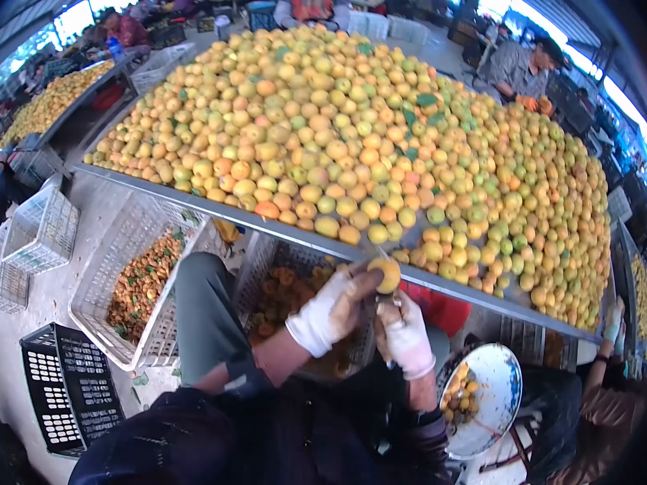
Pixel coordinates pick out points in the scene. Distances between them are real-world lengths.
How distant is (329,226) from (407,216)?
182 mm

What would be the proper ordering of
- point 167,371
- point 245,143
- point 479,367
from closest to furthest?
point 245,143 → point 479,367 → point 167,371

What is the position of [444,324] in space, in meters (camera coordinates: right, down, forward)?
(0.457, 0.301, 0.815)

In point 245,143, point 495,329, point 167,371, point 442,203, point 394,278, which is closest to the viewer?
point 394,278

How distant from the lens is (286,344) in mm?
293

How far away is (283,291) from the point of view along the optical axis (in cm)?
79.0

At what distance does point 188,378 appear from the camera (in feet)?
1.21

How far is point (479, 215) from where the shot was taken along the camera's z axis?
0.51 metres

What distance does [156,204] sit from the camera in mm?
785

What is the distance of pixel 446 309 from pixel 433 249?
0.48 m

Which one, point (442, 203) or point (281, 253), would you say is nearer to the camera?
point (442, 203)

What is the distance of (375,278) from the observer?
0.917ft

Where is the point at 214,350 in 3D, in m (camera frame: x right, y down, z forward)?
(-0.188, 0.191, 0.377)

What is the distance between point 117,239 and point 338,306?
811mm

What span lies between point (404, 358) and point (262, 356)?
0.18 metres

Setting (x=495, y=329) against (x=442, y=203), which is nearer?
(x=442, y=203)

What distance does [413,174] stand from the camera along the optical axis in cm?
57.3

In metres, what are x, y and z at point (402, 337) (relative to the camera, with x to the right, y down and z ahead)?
(0.101, 0.119, 0.285)

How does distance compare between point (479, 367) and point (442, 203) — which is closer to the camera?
point (442, 203)

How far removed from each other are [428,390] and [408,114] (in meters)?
0.60

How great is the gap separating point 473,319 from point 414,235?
58.7 cm

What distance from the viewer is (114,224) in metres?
0.61

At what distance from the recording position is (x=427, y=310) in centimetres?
87.5
